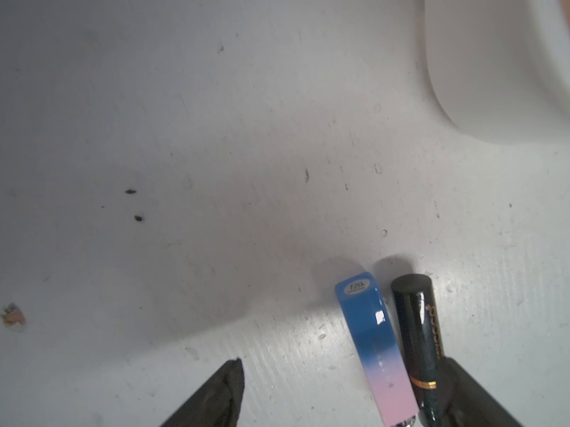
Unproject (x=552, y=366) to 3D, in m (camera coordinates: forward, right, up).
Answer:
(0.115, 0.166, -0.089)

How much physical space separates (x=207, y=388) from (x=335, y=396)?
0.082 meters

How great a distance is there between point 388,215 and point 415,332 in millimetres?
54

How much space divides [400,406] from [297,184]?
11.4 centimetres

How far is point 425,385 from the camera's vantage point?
0.105 meters

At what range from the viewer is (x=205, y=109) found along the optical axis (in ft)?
0.378

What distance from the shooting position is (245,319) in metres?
0.124

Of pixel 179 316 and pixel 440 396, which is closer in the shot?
pixel 440 396

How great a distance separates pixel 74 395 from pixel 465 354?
20.7 cm

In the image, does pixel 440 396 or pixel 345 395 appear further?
pixel 345 395

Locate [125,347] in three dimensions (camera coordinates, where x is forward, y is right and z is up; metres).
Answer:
(0.130, -0.077, -0.062)

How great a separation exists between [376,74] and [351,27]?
0.021 m

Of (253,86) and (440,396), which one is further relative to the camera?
(253,86)

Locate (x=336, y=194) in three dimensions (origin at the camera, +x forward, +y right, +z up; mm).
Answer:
(114, 26, 8)

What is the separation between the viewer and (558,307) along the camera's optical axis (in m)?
0.111

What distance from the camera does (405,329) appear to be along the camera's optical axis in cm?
10.6

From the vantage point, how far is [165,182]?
0.120 metres

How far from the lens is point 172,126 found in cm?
11.7

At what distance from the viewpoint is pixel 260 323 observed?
0.406 ft

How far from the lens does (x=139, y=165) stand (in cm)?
12.0

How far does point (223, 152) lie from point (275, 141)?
0.024 meters
